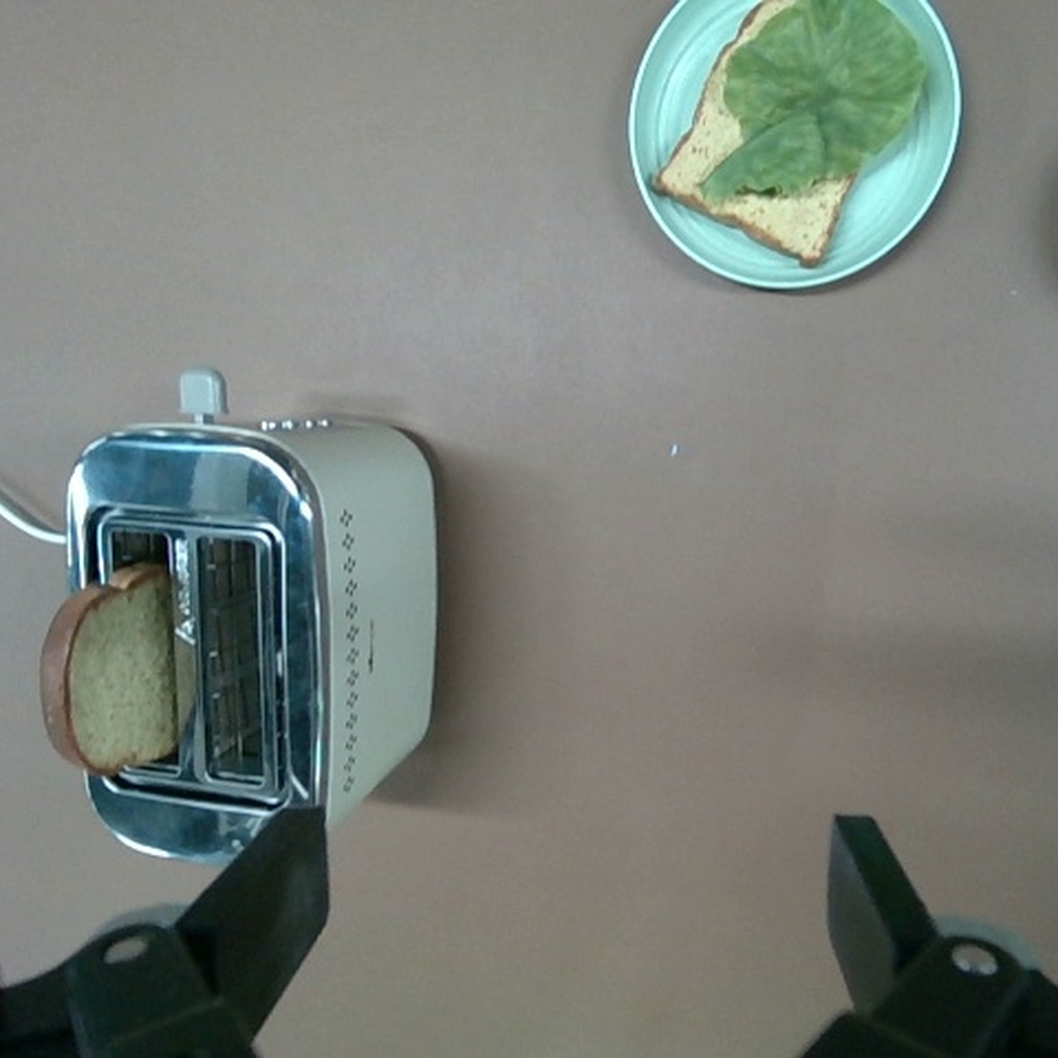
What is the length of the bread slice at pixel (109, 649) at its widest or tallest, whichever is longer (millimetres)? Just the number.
101
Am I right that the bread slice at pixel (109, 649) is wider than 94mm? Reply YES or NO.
NO
